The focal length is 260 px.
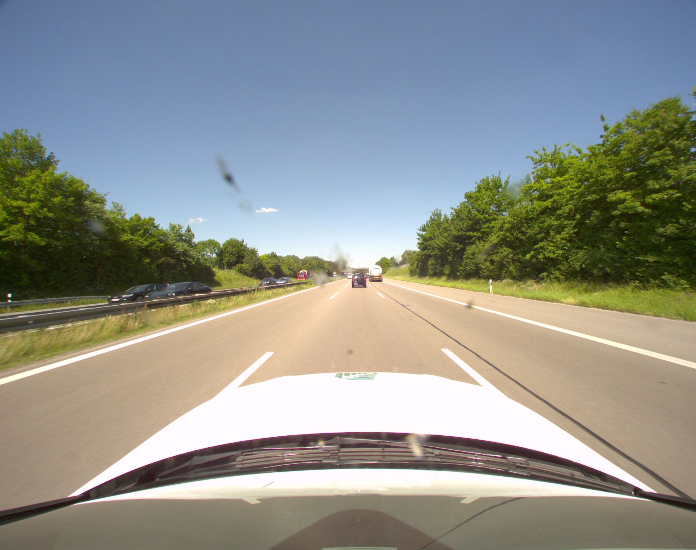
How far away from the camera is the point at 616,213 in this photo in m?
14.3

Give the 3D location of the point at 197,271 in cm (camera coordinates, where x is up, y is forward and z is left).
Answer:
(27, 4659, 2785)

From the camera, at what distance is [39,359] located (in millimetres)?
5036

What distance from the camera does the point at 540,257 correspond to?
20771 millimetres

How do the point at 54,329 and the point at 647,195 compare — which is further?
the point at 647,195

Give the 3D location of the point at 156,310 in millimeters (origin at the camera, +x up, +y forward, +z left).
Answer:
(-1365, 9850, 7419)

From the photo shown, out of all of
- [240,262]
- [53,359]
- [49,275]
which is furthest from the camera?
[240,262]

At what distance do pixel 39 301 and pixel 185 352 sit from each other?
2691cm

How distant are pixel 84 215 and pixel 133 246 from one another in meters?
5.73

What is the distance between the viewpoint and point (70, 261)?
2703 centimetres

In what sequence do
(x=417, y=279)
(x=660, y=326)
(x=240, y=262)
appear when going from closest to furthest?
(x=660, y=326) → (x=417, y=279) → (x=240, y=262)

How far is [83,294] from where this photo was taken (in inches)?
1086

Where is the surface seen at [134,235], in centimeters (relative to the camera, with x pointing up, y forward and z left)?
(509, 3545, 2975)

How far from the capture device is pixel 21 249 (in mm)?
23996

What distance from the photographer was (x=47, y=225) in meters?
25.4

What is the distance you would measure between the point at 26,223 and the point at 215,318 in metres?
26.5

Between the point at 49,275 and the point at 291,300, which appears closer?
the point at 291,300

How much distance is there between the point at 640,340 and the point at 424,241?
52.0m

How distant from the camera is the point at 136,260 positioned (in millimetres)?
35144

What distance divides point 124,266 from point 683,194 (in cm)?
4869

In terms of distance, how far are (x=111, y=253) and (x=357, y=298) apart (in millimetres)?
30894

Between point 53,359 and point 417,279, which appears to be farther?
point 417,279

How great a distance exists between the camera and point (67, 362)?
4.81 meters
